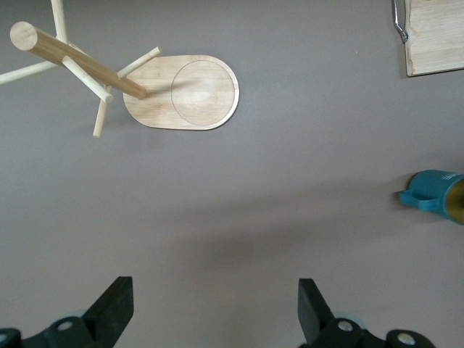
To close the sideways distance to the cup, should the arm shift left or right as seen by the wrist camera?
right
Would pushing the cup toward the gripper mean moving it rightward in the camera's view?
no
